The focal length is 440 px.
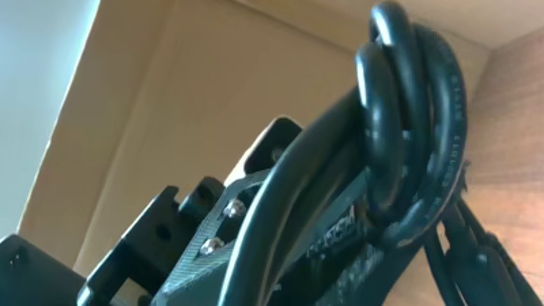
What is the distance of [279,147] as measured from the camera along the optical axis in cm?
21.5

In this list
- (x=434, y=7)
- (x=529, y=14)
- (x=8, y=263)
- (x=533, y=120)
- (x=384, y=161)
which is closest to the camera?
(x=384, y=161)

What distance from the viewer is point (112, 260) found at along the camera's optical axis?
5.60 inches

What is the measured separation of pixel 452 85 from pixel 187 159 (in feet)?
2.598

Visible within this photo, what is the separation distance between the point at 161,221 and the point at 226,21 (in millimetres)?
774

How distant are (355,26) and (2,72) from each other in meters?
2.033

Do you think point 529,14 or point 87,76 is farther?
point 87,76

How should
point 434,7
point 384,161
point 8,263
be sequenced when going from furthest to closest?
point 434,7 → point 8,263 → point 384,161

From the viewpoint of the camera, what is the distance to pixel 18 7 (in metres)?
2.171

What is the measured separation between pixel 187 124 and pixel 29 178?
1754 millimetres

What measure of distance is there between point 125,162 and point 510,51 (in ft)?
2.413

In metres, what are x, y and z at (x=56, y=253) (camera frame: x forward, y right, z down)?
(0.857, -0.450, 0.209)

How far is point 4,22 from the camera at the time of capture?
2.163 meters

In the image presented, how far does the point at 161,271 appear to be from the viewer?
144 mm

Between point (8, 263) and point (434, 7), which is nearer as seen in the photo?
point (8, 263)

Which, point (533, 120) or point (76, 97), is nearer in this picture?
point (533, 120)

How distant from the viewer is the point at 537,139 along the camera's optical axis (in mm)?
674

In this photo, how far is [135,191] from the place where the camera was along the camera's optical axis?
86.2 centimetres

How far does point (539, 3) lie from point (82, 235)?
0.886 m

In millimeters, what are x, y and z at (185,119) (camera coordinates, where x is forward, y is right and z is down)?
(869, -173, -67)

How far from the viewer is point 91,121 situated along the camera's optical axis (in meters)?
0.863

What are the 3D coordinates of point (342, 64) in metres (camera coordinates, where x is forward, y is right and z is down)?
(0.885, 0.129, -0.167)

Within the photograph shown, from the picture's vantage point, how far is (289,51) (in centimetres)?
88.1
